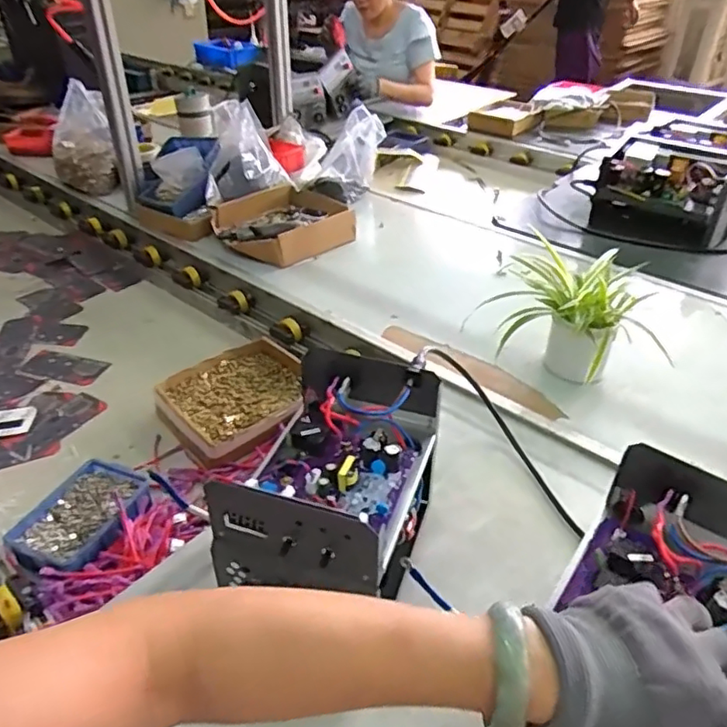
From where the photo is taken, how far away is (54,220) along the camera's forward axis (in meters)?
1.58

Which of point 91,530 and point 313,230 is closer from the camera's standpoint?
point 91,530

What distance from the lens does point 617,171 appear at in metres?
1.30

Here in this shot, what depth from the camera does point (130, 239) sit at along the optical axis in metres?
1.38

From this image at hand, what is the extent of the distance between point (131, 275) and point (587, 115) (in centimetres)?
162.7

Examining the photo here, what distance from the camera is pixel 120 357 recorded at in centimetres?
110.3

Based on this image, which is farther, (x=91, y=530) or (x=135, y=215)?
(x=135, y=215)

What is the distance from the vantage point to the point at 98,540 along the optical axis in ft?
2.41

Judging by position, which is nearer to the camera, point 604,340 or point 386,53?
point 604,340

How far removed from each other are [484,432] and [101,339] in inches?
30.19

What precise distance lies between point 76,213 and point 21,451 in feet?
2.78

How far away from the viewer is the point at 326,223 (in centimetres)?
127.7

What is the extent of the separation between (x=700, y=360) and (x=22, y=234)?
1.58 m

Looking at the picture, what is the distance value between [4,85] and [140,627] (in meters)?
2.40

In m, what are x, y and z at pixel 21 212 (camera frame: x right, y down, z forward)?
(-0.950, -0.421, 1.673)

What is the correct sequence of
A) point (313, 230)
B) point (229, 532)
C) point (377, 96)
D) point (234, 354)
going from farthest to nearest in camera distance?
1. point (377, 96)
2. point (313, 230)
3. point (234, 354)
4. point (229, 532)

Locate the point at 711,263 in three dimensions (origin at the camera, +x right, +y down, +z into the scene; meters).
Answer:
(0.715, -0.207, 1.218)

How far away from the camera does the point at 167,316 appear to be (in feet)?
4.03

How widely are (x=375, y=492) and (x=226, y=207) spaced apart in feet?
3.19

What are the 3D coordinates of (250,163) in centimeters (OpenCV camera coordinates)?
(-25.4, -45.0, 133.7)

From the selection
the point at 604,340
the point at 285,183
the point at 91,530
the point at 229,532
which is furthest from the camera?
the point at 285,183

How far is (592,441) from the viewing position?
0.80m

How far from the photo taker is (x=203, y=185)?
4.363 feet
